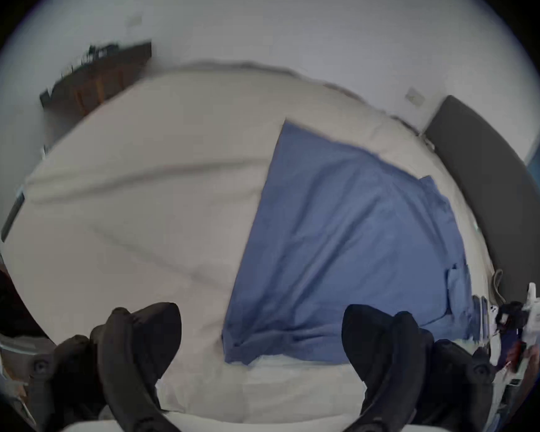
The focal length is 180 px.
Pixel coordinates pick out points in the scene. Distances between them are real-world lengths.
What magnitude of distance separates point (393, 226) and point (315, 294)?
240 mm

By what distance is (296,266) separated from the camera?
0.238 metres

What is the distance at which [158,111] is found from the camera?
17.05 inches

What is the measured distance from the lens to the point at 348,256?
26.3 cm

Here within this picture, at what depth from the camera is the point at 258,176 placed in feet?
1.031

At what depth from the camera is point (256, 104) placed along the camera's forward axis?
20.73 inches

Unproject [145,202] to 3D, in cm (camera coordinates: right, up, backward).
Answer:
(-20.3, 2.5, -24.2)

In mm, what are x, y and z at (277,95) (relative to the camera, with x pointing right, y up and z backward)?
(36, 511, -637)

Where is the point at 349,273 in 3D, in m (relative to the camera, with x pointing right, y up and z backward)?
(0.125, -0.089, -0.248)

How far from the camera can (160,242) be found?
213mm

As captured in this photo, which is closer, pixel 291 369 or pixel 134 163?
pixel 291 369

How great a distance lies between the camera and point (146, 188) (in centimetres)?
25.7

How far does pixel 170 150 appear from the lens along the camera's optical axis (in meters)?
0.321

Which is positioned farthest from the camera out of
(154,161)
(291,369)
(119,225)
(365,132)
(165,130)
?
(365,132)

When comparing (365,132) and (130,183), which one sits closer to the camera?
(130,183)

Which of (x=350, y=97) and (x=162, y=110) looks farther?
(x=350, y=97)

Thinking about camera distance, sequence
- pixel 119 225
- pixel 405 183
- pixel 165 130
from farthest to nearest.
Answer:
1. pixel 405 183
2. pixel 165 130
3. pixel 119 225

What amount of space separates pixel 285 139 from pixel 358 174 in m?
0.198

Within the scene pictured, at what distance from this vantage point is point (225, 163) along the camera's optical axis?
1.049 feet

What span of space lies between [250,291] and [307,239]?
0.381 ft

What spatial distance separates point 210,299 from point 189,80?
39.71 inches

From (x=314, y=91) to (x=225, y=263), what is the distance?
3.370ft

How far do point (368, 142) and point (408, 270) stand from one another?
1.492 feet
